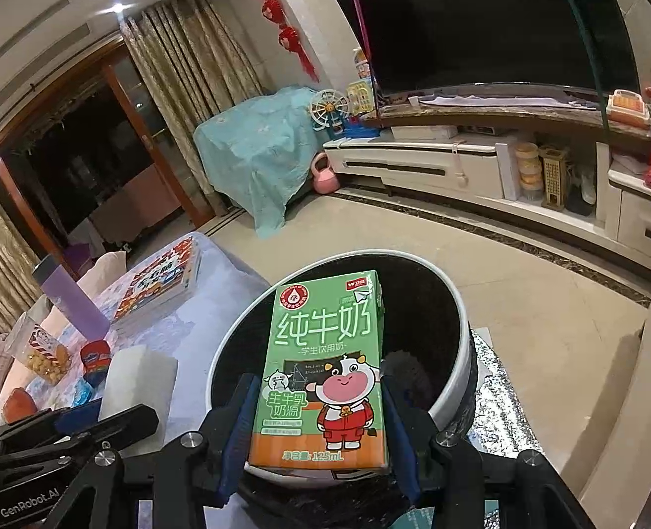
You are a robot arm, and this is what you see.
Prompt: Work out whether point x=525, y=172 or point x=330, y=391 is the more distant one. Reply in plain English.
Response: point x=525, y=172

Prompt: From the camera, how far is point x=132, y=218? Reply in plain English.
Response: Depth: 328.3 centimeters.

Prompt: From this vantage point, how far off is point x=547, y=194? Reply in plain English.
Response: It's roughly 82.9 centimeters from the lens.

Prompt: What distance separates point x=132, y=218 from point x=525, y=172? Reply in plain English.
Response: Just about 394.9 centimeters.

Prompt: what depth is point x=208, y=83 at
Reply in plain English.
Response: I'd estimate 219.4 centimeters.

